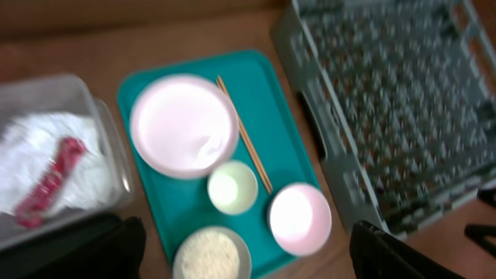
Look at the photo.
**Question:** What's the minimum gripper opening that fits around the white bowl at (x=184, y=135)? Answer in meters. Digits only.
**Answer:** 0.187

